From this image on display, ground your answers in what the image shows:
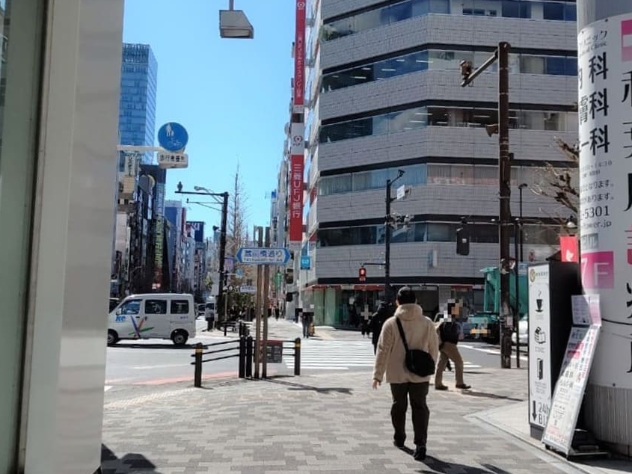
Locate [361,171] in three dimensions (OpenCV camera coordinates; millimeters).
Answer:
(3293, -4713, 44704)

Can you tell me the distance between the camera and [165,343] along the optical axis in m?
25.9

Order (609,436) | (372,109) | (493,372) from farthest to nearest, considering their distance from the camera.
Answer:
(372,109), (493,372), (609,436)

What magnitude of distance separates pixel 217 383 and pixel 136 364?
569 cm

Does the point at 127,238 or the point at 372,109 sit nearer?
the point at 372,109

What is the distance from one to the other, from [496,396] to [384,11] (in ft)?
127

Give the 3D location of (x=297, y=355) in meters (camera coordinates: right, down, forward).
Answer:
(-0.42, 2.67, 13.97)

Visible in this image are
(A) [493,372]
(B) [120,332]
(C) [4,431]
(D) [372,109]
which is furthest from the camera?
(D) [372,109]

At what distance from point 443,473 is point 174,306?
20.0m

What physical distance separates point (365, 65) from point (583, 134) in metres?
40.0

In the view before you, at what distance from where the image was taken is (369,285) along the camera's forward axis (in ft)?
141

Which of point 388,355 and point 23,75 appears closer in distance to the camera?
point 23,75

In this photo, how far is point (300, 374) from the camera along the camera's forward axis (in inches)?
566

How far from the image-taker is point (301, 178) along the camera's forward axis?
53250mm

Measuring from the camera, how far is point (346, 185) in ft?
149

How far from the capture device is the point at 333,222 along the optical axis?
150ft

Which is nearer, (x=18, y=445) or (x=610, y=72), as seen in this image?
(x=18, y=445)

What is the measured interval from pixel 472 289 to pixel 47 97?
40701 mm

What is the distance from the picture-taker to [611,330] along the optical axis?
6.05 metres

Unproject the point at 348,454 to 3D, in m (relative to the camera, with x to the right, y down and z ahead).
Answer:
(0.32, 2.18, 6.20)

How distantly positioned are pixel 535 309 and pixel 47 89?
5.98 m

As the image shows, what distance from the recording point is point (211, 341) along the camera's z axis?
27.9 metres

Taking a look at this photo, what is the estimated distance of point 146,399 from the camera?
416 inches
